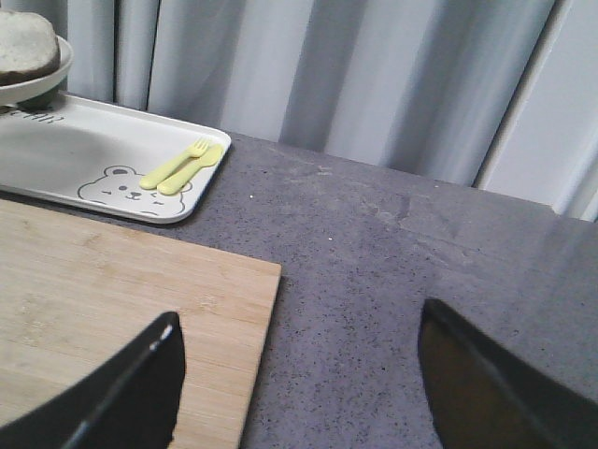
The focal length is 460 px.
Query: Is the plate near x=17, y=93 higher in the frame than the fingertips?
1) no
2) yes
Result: 2) yes
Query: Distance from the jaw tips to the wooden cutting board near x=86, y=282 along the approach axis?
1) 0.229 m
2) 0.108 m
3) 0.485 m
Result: 1) 0.229 m
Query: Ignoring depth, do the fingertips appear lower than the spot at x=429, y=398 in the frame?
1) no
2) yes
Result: 1) no
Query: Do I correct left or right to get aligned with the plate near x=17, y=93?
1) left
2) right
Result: 1) left
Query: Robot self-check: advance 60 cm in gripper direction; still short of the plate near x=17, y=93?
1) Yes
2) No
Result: 2) No
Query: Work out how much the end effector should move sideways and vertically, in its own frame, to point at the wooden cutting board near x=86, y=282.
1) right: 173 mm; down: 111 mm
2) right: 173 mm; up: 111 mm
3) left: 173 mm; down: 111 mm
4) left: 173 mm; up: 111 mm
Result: 3) left: 173 mm; down: 111 mm
